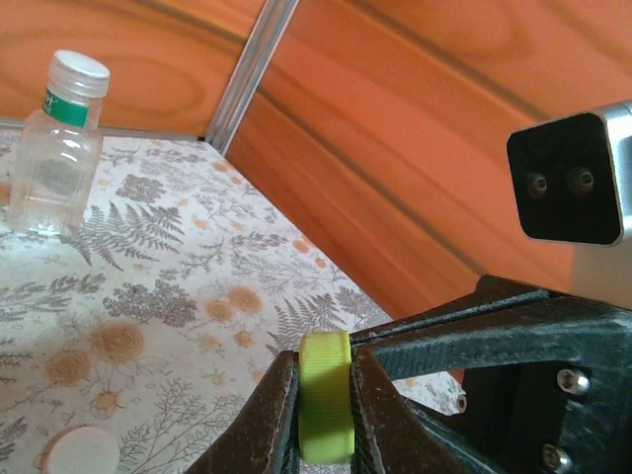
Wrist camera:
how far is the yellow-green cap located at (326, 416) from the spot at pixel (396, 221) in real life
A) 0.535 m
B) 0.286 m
A

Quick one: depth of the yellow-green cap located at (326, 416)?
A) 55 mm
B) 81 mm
B

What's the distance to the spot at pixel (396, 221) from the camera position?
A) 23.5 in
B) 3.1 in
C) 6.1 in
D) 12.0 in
A

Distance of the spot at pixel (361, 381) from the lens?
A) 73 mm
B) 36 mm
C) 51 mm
A

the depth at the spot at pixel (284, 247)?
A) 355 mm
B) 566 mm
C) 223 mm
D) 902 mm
B

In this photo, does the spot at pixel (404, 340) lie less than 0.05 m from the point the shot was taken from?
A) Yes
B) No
B

